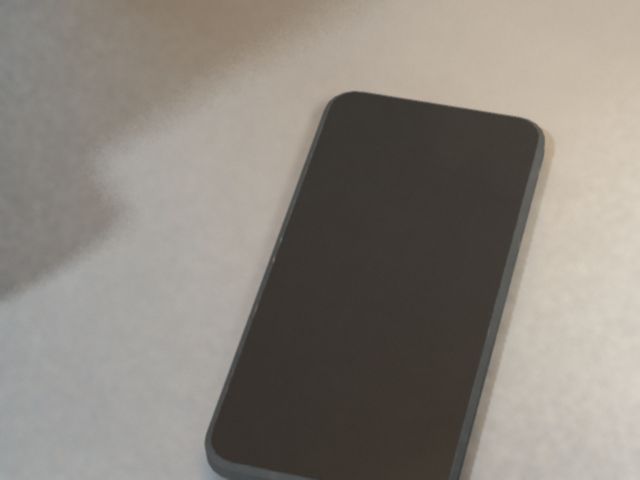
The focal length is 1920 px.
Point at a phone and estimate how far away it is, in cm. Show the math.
Location: (380, 296)
Opposite edges: (266, 270), (497, 330)
Apparent size = √((497 - 266)² + (330 - 270)²) = 239 px
Actual size ≈ 7.1 cm
Distance = focal length × actual size / apparent size = 1920 × 7.1 / 239 = 57.0 cm
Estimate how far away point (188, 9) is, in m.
0.65
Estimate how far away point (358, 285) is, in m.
0.56
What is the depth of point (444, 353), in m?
0.55
